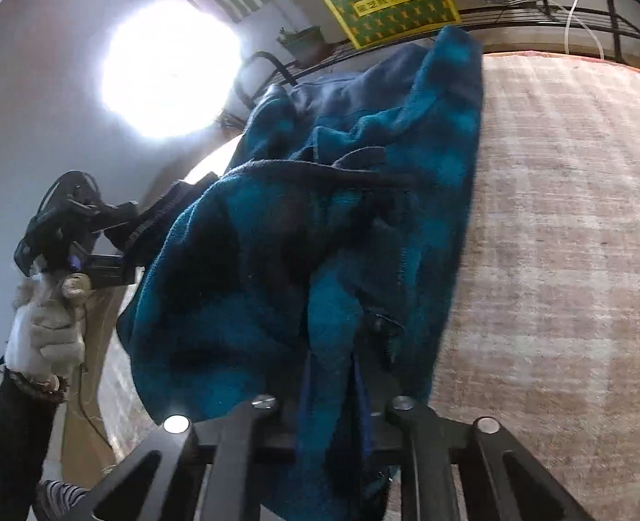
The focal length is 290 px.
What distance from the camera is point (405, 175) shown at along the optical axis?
167mm

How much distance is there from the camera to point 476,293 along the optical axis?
14.3cm

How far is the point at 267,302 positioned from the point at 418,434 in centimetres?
9.6

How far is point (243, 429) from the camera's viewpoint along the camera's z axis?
0.209 feet

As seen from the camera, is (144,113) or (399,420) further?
(144,113)

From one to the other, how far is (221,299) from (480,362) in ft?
0.47

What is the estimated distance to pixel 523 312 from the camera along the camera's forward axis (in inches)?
4.84

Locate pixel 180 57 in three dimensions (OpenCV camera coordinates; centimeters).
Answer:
(-34.1, -50.1, 50.8)

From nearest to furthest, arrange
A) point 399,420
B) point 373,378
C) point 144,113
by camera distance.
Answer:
point 399,420 < point 373,378 < point 144,113

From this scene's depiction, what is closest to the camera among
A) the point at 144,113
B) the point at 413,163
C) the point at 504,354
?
the point at 504,354

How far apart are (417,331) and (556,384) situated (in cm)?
8.2

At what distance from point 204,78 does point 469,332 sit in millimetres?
755

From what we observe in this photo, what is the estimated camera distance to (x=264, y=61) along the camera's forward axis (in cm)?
100.9

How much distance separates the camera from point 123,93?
19.57 inches

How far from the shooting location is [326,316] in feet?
0.40

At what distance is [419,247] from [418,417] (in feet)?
0.32

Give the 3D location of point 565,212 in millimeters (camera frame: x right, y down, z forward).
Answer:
(156, -33, 130)

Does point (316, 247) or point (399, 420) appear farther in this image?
point (316, 247)

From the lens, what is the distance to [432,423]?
6.4 centimetres

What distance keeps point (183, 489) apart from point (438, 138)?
0.746 ft

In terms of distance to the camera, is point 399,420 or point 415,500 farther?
point 399,420

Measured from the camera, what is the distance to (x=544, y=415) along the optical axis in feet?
0.30

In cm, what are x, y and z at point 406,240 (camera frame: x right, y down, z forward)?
(4.6, -1.1, 14.6)
